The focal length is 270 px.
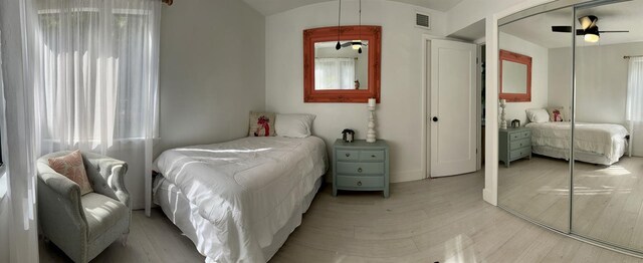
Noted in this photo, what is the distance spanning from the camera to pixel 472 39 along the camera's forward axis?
12.8 feet

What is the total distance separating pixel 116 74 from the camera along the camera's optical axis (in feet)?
7.73

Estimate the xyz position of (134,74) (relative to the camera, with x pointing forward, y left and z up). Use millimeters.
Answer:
(2441, 1712, 519)

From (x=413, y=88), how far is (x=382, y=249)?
233cm

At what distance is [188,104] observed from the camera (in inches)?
108

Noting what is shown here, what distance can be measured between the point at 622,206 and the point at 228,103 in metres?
3.67

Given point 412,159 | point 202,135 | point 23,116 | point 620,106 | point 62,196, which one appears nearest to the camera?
point 23,116

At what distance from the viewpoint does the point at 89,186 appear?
2027 millimetres

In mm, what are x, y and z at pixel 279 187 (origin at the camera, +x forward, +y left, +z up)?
(1887, 294, -394)

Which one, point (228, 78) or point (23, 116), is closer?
point (23, 116)

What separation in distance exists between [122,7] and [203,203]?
6.76ft

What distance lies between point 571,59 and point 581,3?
419 mm

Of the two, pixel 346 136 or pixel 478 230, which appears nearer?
pixel 478 230

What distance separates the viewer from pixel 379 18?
3.51 m

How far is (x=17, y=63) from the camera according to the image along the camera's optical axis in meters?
1.13

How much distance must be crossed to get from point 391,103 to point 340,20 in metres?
1.30

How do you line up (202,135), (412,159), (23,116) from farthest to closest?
(412,159) > (202,135) > (23,116)

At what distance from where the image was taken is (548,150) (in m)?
2.38

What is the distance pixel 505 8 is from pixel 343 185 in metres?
2.43

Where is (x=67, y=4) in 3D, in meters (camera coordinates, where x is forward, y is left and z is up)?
(2.14, 2.03, 1.02)

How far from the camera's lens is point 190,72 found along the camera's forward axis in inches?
107

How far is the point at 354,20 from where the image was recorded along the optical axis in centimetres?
352

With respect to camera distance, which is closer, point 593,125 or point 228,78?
point 593,125
